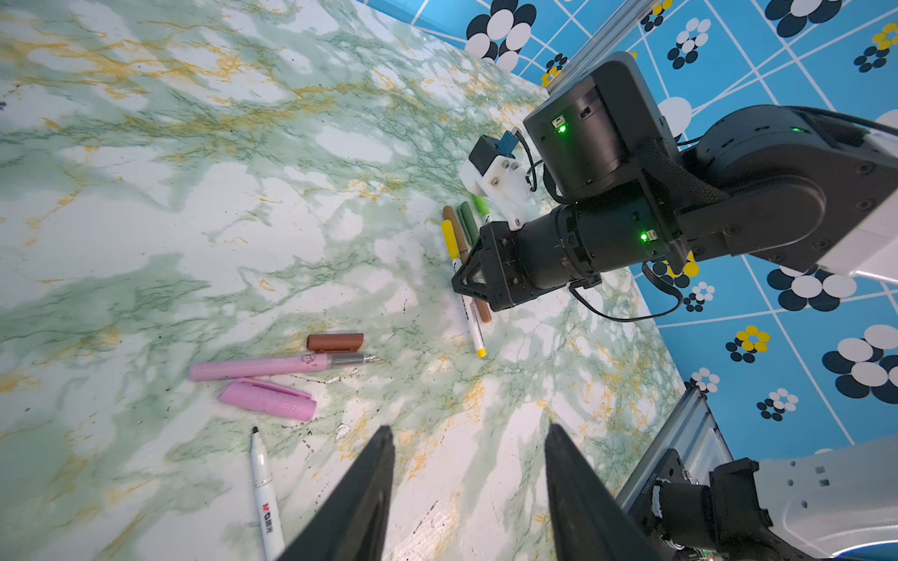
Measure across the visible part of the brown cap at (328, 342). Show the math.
Actual size ≈ 4.1 cm
Opposite edges: (307, 342), (362, 342)
Size in the image = 362 − 307 = 55 px
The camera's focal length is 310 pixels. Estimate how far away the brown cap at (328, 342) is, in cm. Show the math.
Depth = focal length × actual size / size in the image = 310 × 4.1 / 55 = 23.1 cm
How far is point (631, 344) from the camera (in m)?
0.555
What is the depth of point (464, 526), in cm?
26.5
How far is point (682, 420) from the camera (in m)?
0.554
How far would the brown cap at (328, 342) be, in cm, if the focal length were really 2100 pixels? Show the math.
Depth = focal length × actual size / size in the image = 2100 × 4.1 / 55 = 156.5 cm
